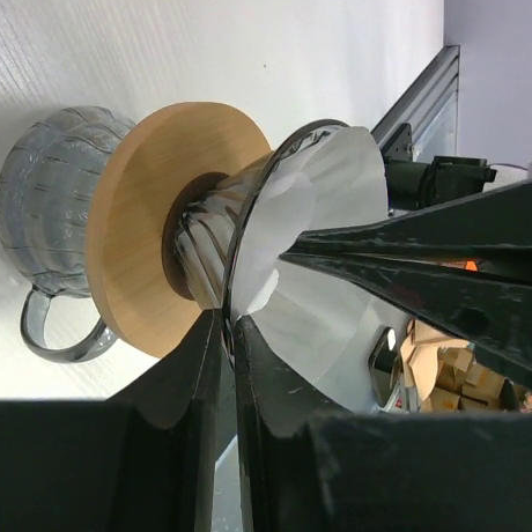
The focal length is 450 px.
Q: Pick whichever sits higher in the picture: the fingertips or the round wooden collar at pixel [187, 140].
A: The round wooden collar at pixel [187, 140].
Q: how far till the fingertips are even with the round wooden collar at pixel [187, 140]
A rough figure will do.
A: 0.08 m.
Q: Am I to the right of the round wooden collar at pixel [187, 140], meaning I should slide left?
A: Yes.
